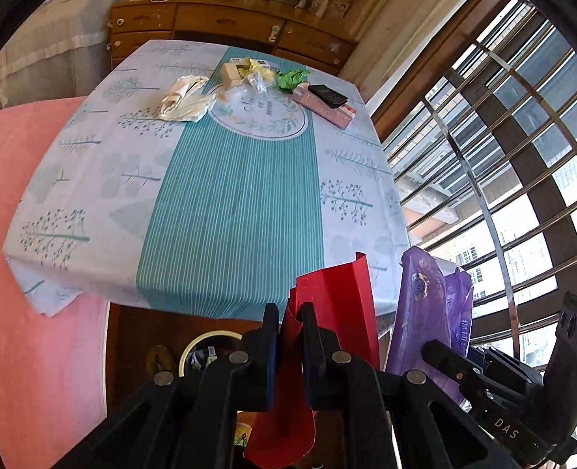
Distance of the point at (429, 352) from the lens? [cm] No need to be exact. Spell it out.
fourteen centimetres

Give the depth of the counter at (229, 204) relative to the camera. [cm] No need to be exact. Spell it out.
thirty centimetres

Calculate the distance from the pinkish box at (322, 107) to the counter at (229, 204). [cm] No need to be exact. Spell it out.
thirty-one centimetres

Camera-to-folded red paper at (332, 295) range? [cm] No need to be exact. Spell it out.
fifteen centimetres

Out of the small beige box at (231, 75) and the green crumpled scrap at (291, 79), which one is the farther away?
the green crumpled scrap

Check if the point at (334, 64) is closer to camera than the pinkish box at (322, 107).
no

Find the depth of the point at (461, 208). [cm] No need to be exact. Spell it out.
sixty-seven centimetres

